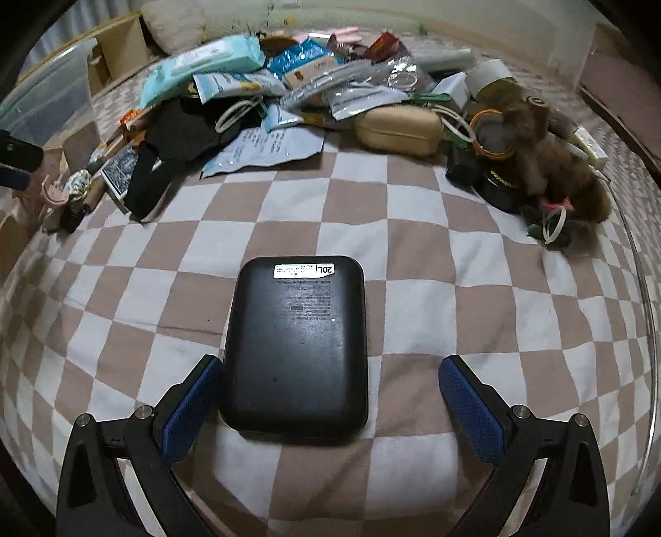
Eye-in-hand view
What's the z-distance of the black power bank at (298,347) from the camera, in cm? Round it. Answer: Approx. 9 cm
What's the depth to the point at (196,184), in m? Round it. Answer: Approx. 0.17 m
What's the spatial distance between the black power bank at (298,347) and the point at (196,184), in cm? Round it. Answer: Approx. 15 cm
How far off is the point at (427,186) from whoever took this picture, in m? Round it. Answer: Approx. 0.16 m
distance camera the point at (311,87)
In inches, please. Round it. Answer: Approx. 6 in
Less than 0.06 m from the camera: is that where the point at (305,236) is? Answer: No
